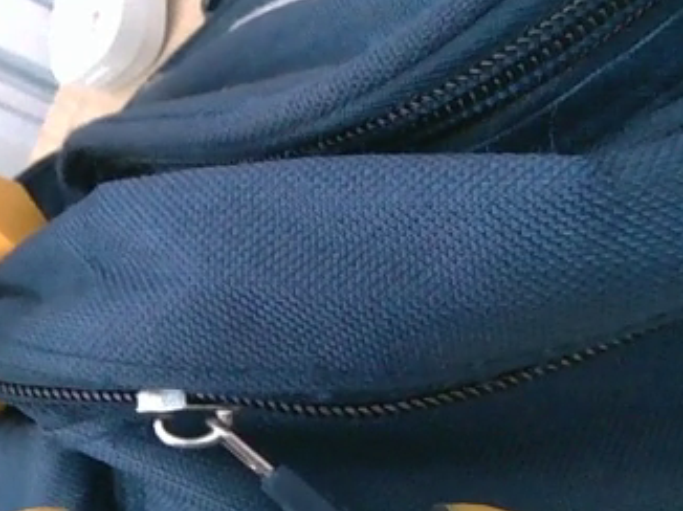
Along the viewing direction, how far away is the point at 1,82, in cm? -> 68.3 centimeters.
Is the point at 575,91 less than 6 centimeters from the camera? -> No.
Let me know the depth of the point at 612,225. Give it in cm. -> 9.2 centimeters.
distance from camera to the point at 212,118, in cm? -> 13.1 centimeters.
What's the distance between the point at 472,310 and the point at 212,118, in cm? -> 5.7 centimeters.
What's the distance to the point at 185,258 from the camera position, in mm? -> 105 millimeters.
